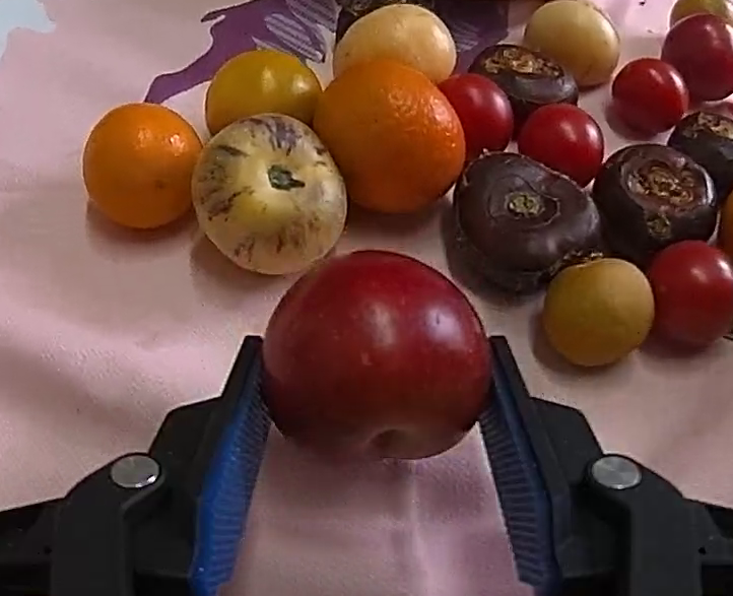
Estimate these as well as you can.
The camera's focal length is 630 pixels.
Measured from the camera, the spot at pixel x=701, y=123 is 19.9 cm away.
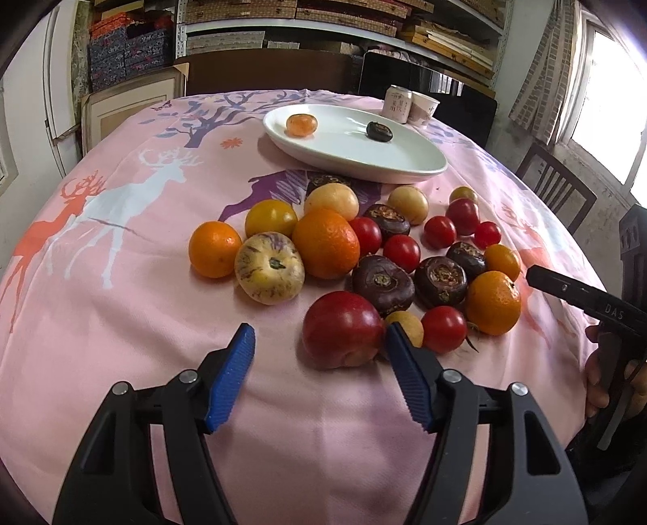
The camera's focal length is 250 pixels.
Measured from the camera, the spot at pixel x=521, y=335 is 14.6 cm away.
